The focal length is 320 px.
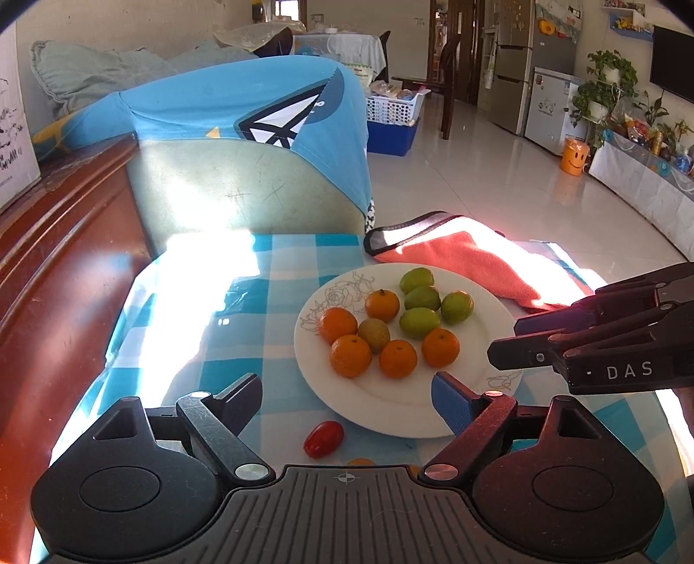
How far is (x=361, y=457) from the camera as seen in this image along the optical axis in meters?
0.206

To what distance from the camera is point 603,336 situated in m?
0.106

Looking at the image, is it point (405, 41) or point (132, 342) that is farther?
point (405, 41)

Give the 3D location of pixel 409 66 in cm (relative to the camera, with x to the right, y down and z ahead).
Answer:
(81.7, -313.8, 348.1)

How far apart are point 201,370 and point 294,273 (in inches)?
6.12

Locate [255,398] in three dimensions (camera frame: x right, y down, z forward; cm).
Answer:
(-4.0, 4.2, 13.1)

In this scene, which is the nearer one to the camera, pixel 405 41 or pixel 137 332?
pixel 137 332

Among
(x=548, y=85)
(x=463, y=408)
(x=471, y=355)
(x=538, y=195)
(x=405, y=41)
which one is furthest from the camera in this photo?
(x=405, y=41)

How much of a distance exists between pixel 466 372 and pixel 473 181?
1508 mm

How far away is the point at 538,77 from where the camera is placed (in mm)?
1952

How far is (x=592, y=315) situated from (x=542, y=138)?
2873mm

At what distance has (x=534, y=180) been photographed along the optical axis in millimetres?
1644

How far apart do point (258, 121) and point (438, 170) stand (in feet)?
4.770

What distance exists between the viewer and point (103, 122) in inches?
11.02

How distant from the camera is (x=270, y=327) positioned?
30.0cm

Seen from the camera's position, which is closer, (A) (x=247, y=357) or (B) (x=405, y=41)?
(A) (x=247, y=357)

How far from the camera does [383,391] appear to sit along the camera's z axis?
241 mm

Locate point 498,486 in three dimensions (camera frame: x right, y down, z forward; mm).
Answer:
(29, 36, 50)

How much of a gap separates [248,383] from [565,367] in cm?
13.7

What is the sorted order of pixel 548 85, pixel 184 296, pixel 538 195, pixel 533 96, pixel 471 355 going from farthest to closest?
pixel 533 96 → pixel 548 85 → pixel 538 195 → pixel 184 296 → pixel 471 355

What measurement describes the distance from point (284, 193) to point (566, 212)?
1.589 meters

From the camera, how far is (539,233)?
1159 mm

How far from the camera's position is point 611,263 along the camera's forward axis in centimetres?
104.4
